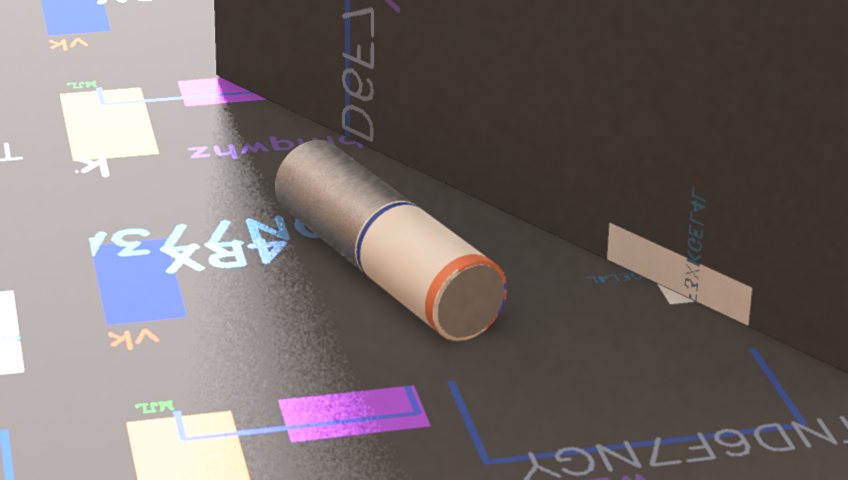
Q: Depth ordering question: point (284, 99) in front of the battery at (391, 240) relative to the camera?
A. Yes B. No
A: B
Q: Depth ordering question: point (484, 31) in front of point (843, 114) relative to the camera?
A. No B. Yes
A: A
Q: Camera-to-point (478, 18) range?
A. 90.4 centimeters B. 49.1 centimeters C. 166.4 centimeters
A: B
